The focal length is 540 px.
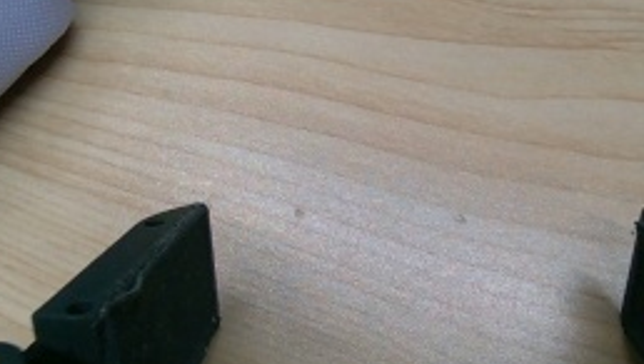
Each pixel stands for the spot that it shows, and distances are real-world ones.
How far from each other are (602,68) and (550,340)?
0.230 feet

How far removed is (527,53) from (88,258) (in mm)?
109

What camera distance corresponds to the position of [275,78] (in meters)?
0.133

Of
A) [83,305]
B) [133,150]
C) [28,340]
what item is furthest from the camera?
[133,150]

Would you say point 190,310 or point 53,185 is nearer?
point 190,310

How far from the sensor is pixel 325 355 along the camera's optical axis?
0.098 m

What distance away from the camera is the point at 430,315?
10.0 cm

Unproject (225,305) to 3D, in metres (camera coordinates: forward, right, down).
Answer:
(0.104, -0.018, 0.024)

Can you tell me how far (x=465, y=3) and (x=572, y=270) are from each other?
76 mm

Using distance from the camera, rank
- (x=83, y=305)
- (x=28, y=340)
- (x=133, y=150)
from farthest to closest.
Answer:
(x=133, y=150)
(x=28, y=340)
(x=83, y=305)

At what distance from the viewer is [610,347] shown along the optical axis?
0.306 feet

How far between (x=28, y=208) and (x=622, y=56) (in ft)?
0.459

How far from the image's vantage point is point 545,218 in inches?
4.25

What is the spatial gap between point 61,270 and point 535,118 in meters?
0.105

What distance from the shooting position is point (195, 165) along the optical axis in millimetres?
122

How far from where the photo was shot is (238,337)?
0.101 meters

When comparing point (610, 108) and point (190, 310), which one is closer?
point (190, 310)

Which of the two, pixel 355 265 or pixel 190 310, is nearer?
pixel 190 310

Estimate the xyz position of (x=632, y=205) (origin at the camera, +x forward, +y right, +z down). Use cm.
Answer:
(10.8, 6.5, 0.5)

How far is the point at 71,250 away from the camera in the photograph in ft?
0.372

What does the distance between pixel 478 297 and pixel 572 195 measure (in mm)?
32

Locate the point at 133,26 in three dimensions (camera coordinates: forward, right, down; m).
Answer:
(0.145, -0.047, -0.039)

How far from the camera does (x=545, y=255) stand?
10.4 cm
